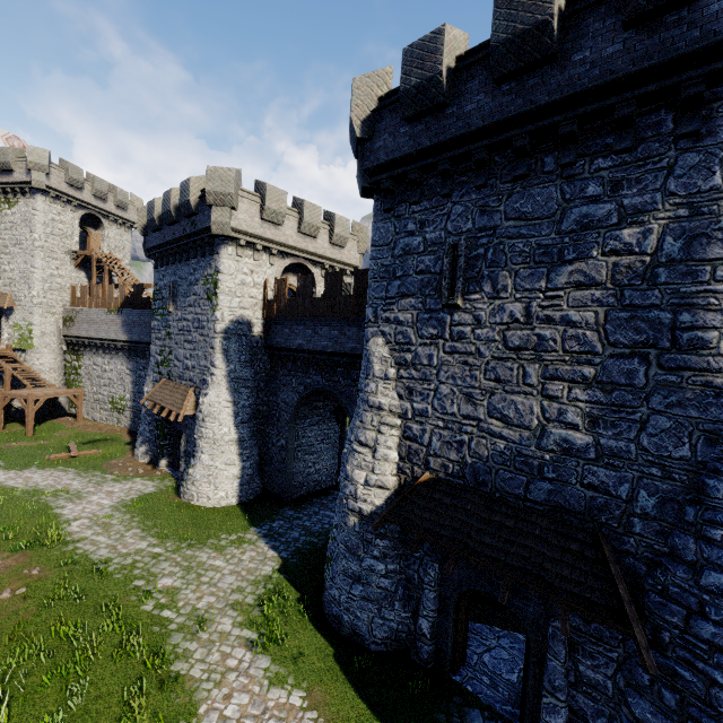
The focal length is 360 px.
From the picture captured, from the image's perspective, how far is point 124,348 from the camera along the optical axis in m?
30.0

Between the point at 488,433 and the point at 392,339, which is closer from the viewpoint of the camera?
the point at 488,433

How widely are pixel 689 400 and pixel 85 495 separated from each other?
24792mm

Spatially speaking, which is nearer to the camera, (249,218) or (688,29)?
(688,29)

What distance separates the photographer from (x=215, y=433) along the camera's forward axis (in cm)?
1881

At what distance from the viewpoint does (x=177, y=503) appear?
61.7ft

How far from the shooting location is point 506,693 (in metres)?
9.47

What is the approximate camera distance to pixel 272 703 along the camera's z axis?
8.80m

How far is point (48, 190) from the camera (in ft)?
104

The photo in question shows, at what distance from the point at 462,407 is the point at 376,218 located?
6.61 meters

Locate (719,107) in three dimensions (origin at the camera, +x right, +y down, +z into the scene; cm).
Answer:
(642, -455, 649)

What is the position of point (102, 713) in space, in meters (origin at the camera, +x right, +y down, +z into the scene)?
(-5.96, 8.08, 8.30)

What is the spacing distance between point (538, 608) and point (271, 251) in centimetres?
1931

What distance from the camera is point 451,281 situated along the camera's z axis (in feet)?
32.5

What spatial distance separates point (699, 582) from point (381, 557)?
7.33 meters

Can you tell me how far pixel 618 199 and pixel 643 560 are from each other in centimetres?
729

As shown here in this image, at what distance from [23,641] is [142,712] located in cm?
486

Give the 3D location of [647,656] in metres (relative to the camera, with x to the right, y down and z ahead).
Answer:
(4.87, 5.02, 6.14)

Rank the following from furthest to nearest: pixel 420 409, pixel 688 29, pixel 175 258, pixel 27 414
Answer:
pixel 27 414
pixel 175 258
pixel 420 409
pixel 688 29

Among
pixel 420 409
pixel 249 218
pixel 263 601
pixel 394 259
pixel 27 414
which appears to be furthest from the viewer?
pixel 27 414

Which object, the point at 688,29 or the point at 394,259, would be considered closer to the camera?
the point at 688,29

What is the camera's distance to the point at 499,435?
9.02 metres

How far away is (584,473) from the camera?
781 centimetres
